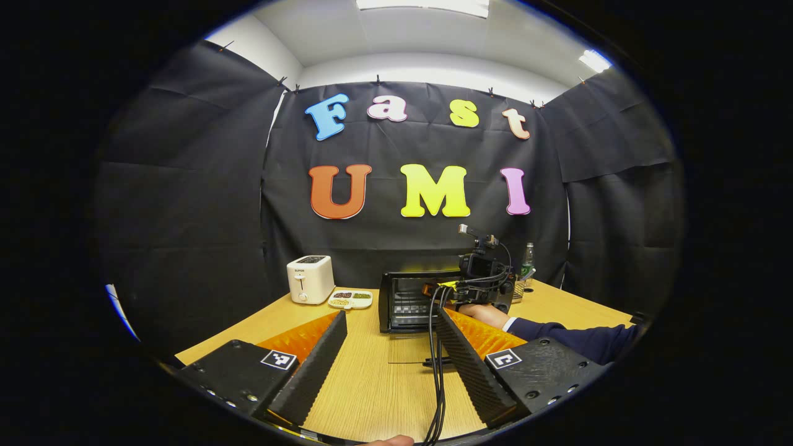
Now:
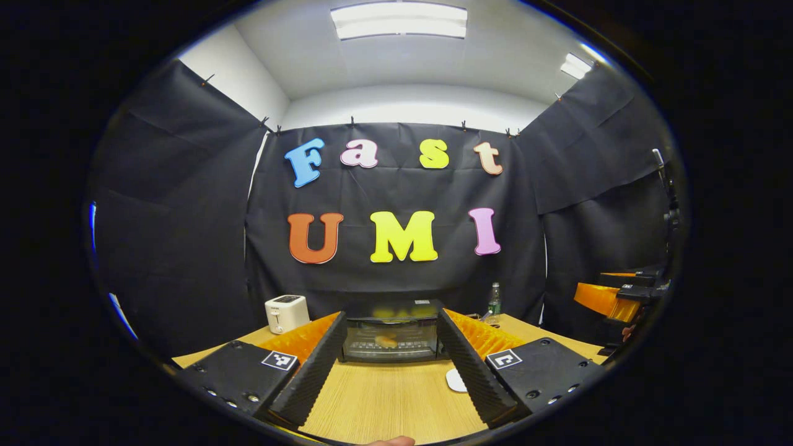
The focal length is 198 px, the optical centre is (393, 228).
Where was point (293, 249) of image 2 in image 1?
[316, 204]
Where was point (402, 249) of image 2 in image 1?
[434, 203]
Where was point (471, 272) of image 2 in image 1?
[503, 231]
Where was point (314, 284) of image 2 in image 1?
[338, 242]
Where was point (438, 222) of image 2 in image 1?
[470, 178]
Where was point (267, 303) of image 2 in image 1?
[290, 265]
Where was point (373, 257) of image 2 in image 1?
[403, 211]
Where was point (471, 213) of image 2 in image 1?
[502, 172]
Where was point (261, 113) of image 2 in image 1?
[278, 74]
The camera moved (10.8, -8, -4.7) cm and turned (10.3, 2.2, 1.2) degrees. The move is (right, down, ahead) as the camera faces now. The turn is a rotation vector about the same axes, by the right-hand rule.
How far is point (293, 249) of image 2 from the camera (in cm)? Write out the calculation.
Same point in image 1: (316, 204)
Lens distortion: too large to triangulate
Depth ≈ 88.5 cm
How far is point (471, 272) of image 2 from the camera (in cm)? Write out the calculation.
Same point in image 1: (503, 231)
Lens distortion: too large to triangulate
Depth ≈ 88.4 cm
